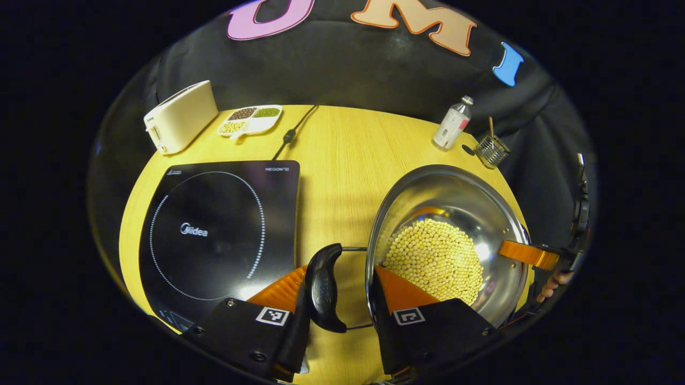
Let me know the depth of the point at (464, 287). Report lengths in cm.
Roughly 16.0cm.
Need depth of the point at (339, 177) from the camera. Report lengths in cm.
28.7cm from the camera.
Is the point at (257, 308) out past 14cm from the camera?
No.
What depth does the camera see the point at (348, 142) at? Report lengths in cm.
It's about 34.5cm away.
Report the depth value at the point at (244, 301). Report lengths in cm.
That's 6.4cm.
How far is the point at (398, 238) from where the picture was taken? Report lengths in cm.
About 20.2cm.
